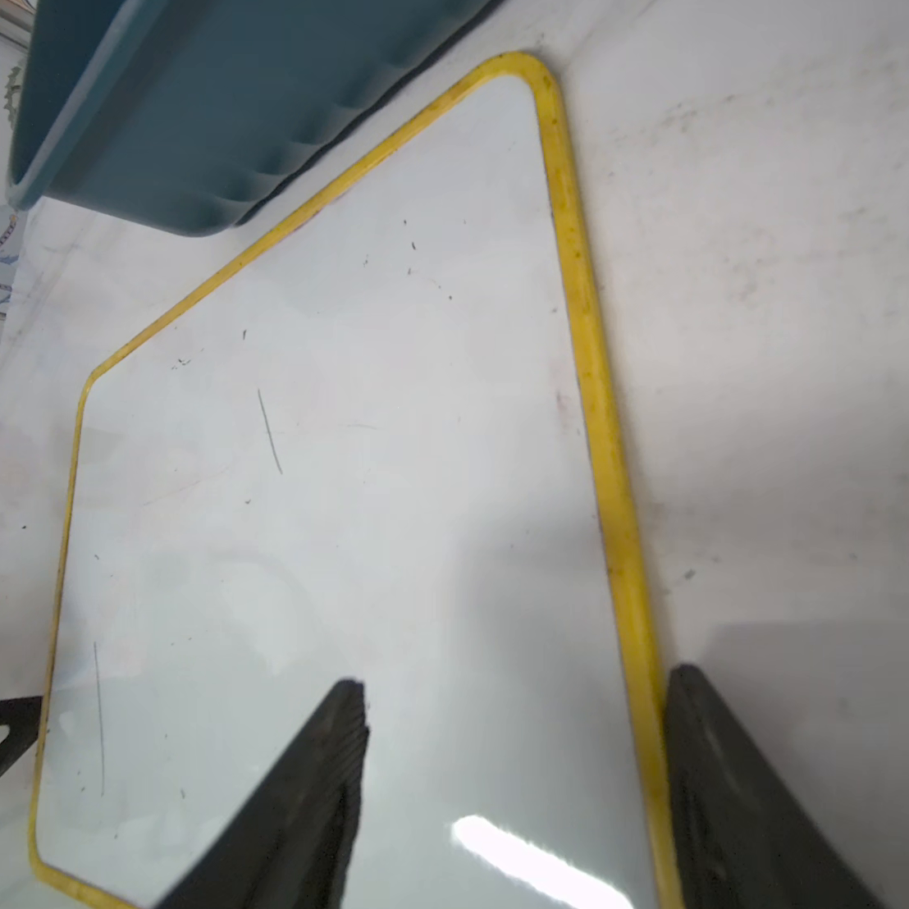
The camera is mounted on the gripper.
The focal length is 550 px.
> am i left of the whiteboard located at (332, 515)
No.
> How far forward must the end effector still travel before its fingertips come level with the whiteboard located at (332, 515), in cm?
About 7.6 cm, forward only.
